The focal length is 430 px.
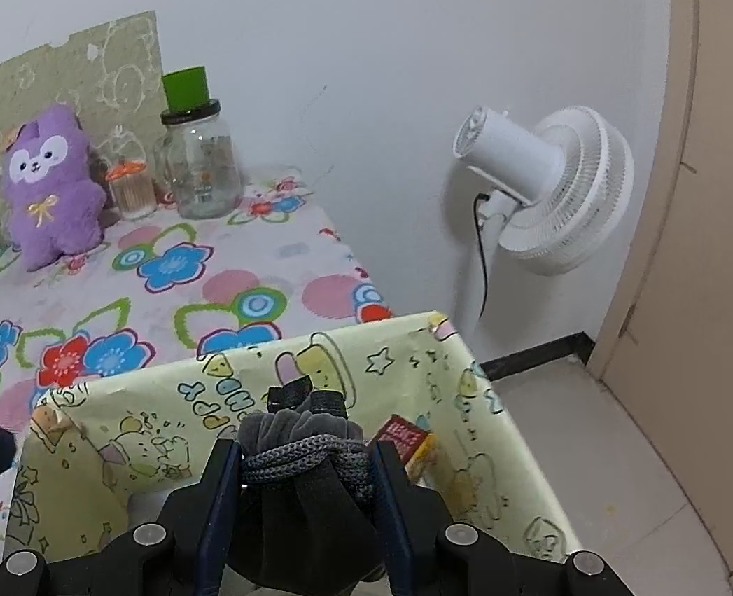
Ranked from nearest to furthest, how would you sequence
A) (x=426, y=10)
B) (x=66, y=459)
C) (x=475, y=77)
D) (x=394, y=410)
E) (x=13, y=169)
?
(x=66, y=459) → (x=394, y=410) → (x=13, y=169) → (x=426, y=10) → (x=475, y=77)

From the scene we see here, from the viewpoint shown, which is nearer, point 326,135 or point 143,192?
point 143,192

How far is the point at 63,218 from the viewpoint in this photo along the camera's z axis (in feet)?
1.394

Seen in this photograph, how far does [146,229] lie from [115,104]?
204 mm

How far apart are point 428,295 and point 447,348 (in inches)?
28.67

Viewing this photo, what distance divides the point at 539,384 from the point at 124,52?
1.283m

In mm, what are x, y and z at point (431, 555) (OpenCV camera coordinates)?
(14, 47, 70)

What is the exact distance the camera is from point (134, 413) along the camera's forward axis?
0.553ft

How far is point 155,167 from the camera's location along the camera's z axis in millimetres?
555

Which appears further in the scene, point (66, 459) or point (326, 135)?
point (326, 135)

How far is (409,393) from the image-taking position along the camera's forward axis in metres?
0.214

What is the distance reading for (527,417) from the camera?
3.687 feet

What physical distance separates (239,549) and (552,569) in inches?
3.17

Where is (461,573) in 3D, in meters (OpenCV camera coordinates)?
(0.019, 0.050, 0.067)

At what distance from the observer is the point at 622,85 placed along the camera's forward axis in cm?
74.9

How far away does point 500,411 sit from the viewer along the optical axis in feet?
0.501

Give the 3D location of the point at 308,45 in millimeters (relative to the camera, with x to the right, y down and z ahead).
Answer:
(-71, -372, 550)

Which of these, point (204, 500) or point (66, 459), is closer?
point (204, 500)

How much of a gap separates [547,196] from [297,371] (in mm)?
544

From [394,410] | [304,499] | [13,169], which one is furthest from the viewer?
[13,169]

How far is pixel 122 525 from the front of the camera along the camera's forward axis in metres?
0.179

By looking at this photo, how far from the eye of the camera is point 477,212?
2.129 ft

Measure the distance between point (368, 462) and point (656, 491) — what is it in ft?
4.044
